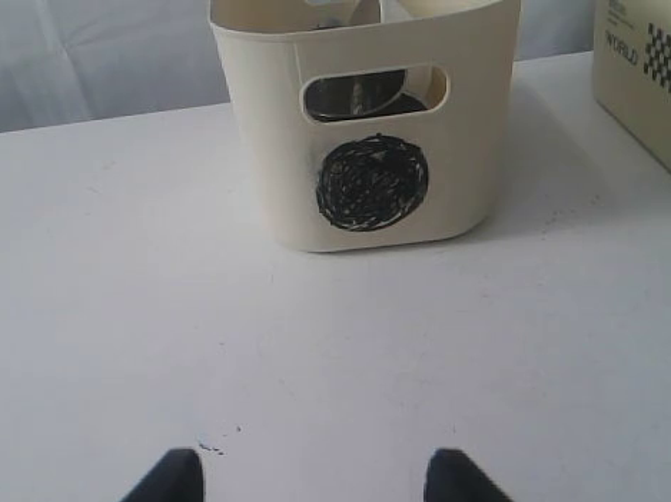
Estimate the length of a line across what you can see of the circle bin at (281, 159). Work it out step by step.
Real size ≈ 14.6 cm
Edges: (241, 126), (507, 126)
Size in the image = 507 − 241 = 266 px
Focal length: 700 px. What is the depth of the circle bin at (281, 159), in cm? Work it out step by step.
Distance = focal length × real size / size in the image = 700 × 14.6 / 266 = 38.4 cm
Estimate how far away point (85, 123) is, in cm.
69.1
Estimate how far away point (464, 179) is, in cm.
39.7
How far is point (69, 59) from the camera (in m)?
0.667
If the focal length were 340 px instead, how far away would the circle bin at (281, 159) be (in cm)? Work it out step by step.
Distance = focal length × real size / size in the image = 340 × 14.6 / 266 = 18.7 cm
